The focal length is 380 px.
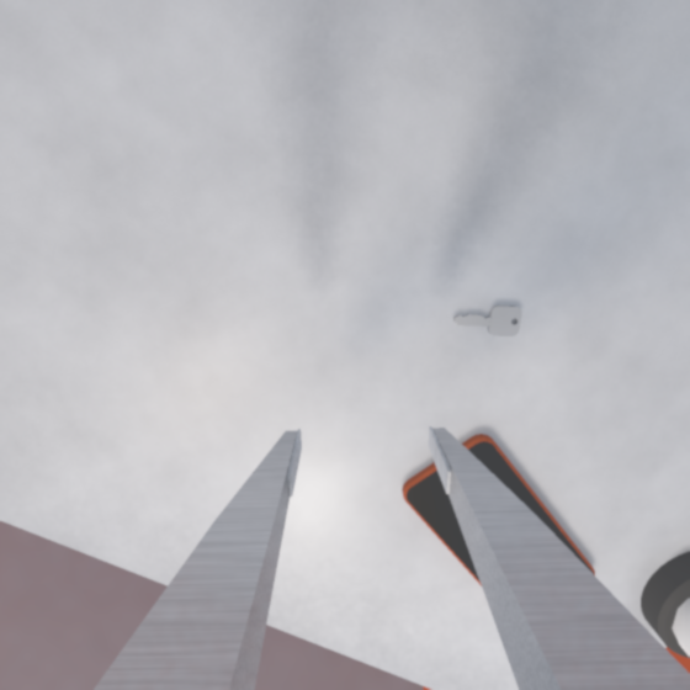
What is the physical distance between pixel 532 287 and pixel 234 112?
20.0 cm

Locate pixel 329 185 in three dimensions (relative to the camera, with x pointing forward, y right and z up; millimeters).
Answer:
(216, -9, 92)

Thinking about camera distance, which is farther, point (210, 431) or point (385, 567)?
point (385, 567)

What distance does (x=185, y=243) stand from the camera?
22.5 centimetres

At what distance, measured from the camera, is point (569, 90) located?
20.3 cm

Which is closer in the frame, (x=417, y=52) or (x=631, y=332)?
(x=417, y=52)

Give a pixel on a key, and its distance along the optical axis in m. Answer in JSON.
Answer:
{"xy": [494, 320], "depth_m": 0.234}

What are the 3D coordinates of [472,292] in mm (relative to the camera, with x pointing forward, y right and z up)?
(233, 79, 32)

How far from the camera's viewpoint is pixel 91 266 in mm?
229

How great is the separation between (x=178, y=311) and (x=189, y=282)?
20mm

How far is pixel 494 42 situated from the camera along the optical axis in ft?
0.648

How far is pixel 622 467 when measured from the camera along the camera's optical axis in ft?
0.869

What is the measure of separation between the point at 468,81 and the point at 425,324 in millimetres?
134

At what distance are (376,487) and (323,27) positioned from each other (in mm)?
280

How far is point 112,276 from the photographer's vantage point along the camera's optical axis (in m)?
0.231

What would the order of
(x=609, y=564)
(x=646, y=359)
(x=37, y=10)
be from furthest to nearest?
(x=609, y=564), (x=646, y=359), (x=37, y=10)

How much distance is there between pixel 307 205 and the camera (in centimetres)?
21.9

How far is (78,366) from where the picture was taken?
9.71 inches
